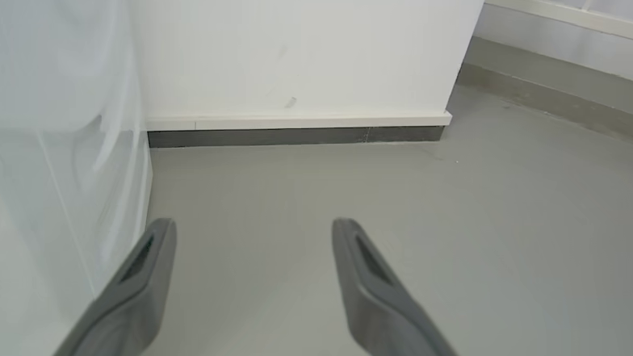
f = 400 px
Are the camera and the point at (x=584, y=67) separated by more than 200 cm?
no

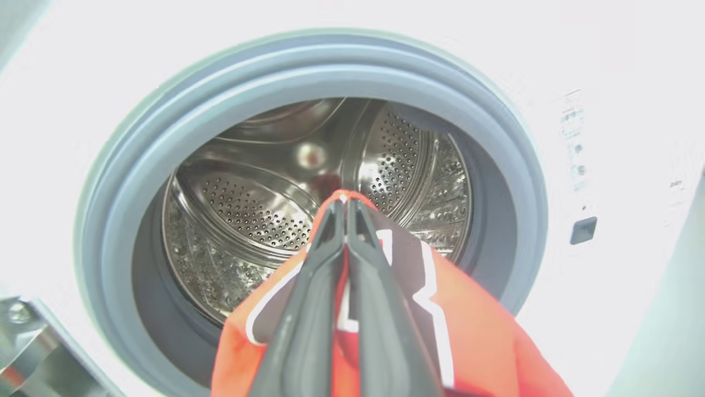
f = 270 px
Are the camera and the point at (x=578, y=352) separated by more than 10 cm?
yes

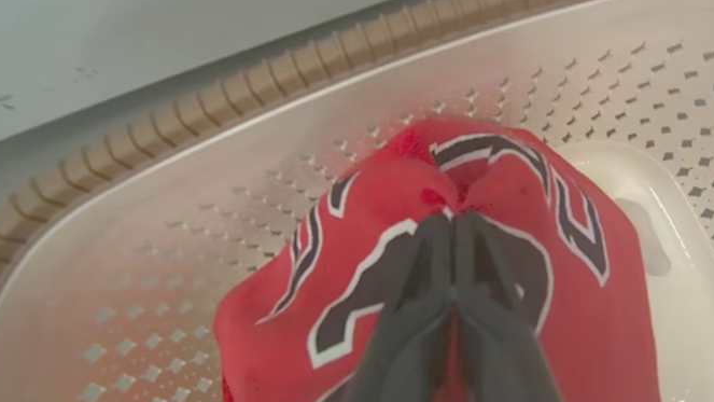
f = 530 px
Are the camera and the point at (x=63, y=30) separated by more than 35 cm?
no

